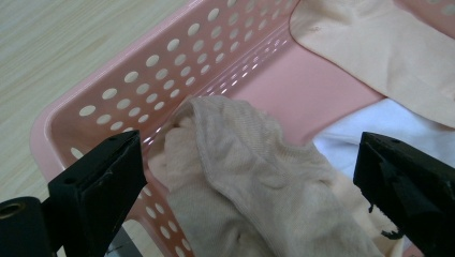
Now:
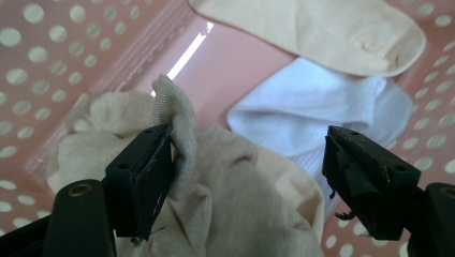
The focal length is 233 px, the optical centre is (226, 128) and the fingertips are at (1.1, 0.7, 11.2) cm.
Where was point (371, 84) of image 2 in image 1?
out of view
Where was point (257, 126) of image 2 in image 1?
[339, 154]
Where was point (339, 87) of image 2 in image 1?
[426, 134]
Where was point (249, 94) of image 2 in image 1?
[335, 123]
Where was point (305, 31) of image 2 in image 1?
[397, 75]
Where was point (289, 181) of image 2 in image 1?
[366, 212]
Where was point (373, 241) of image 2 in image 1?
out of view
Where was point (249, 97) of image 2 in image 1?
[335, 126]
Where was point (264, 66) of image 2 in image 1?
[351, 101]
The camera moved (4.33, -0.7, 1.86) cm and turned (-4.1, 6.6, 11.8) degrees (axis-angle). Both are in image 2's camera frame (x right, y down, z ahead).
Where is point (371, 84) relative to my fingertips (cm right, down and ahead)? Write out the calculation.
In image 1: out of view, so can't triangulate
Depth: about 15.8 cm
Right of the camera: about 10.0 cm
Down from the camera: about -3.0 cm
From the fingertips = (right, down, depth) - fingertips = (10.0, -3.0, 15.8) - (1.1, 0.7, 11.2) = (8.9, -3.7, 4.6) cm
Between the fingers? no
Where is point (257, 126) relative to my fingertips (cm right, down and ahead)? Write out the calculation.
In image 1: (339, 154)
Lens distortion: small
Corrected for the turn = (339, 154) rotated by (4.1, -6.6, -11.8) degrees = (309, 117)
Parallax in x = 309 - 257 = 52 px
Pixels from centre = 309 - 226 = 83 px
Depth = (focal length * move right - pixels from centre * move ahead) / parallax = (233 * 4.33 - 83 * 1.86) / 52 = (1008.89 - 154.38) / 52 = 854.51 / 52 = 16.4 cm
Right of the camera = (x - centre x) * depth / focal length = (257 - 226) * 16.4 / 233 = 2.2 cm
Down from the camera = (y - centre y) * depth / focal length = (126 - 128) * 16.4 / 233 = -0.1 cm
From the fingertips = (right, down, depth) - fingertips = (2.2, -0.1, 16.4) - (1.1, 0.7, 11.2) = (1.1, -0.8, 5.2) cm
Between the fingers? no
